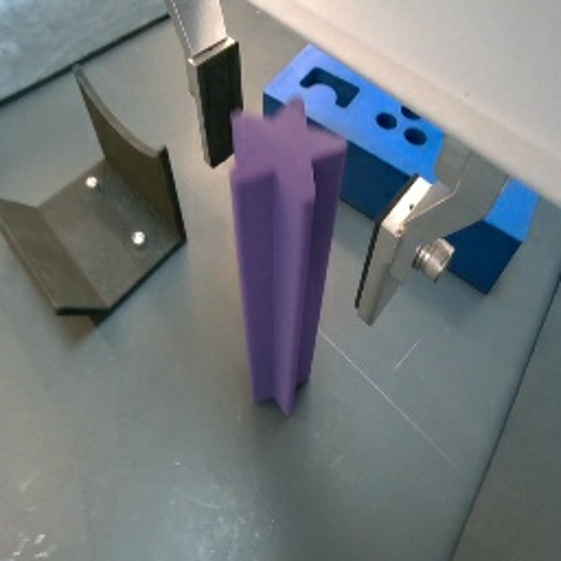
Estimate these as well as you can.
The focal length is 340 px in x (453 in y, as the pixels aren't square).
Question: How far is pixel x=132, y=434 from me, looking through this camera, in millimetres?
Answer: 223

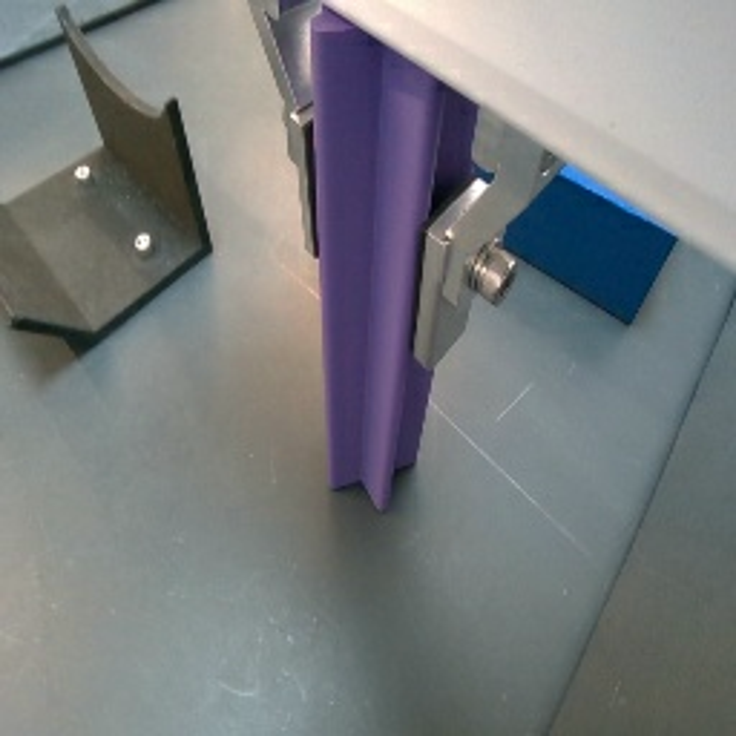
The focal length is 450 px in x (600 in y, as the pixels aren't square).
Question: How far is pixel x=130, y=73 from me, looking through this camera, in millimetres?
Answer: 379

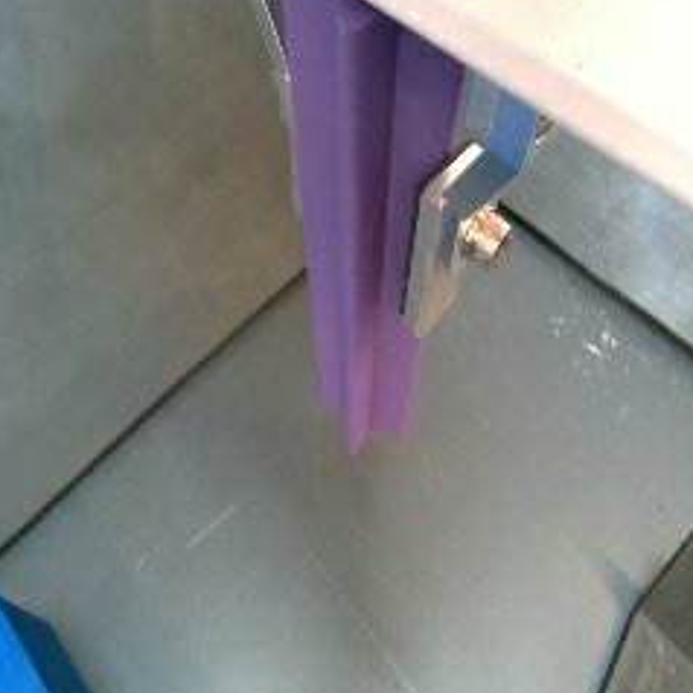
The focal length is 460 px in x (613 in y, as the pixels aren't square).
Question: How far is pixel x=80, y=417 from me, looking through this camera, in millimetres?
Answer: 249

